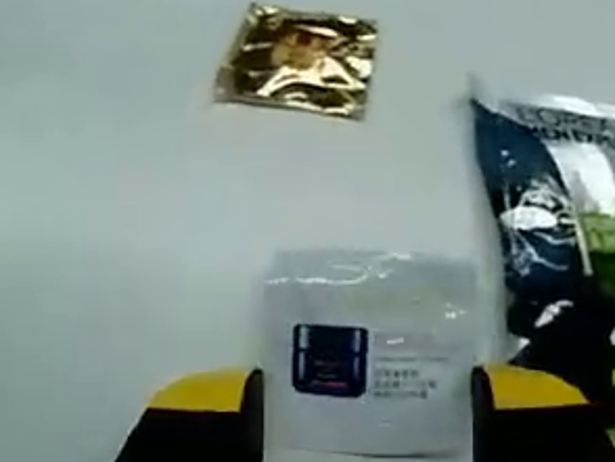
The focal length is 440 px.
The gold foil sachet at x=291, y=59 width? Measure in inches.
The width across the gold foil sachet at x=291, y=59 works out to 2.5 inches.

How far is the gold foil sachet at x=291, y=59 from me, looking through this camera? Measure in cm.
In this image, the depth of the gold foil sachet at x=291, y=59 is roughly 18.8 centimetres.

